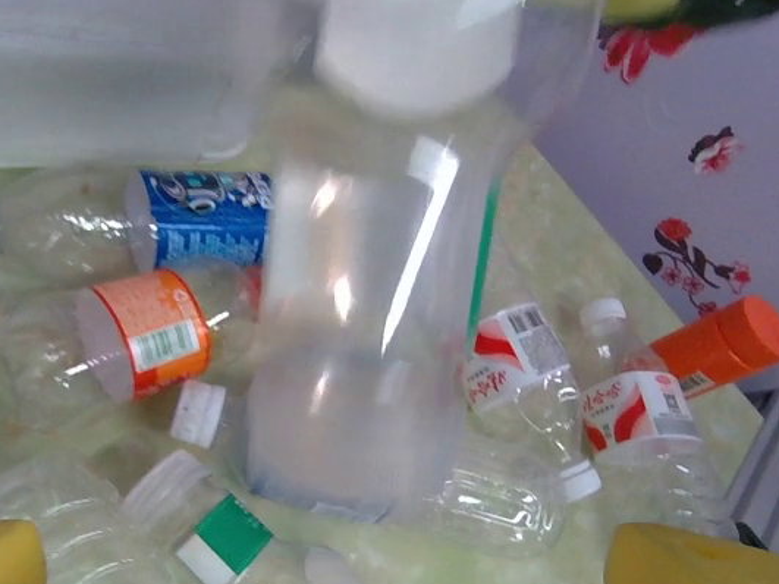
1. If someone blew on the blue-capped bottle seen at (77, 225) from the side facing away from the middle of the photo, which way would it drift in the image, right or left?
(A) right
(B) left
A
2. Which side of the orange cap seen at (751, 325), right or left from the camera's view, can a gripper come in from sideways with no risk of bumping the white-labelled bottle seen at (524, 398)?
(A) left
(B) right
B
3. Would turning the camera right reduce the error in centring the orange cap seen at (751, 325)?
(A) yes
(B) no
A
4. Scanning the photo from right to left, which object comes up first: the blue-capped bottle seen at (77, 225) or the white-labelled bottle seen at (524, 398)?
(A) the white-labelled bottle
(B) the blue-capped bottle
A
